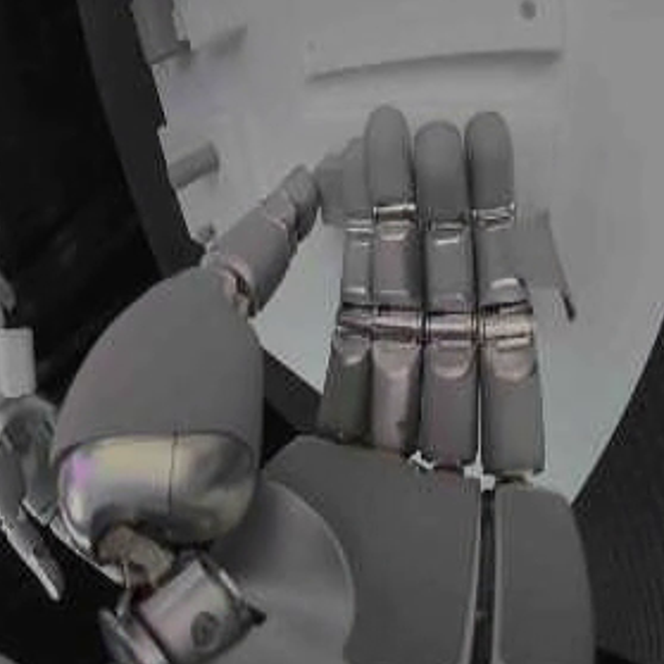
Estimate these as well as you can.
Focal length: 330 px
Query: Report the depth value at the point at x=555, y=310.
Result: 11.3 cm, roughly.
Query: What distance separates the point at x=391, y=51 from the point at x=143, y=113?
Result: Straight line: 34.8 cm.
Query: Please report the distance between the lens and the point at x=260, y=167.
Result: I'd say 19.1 cm.
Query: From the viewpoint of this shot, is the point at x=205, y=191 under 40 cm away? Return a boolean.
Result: True
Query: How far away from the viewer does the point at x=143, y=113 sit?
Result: Somewhere near 30.6 cm.
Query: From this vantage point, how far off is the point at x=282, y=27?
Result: 12.2 cm or so.
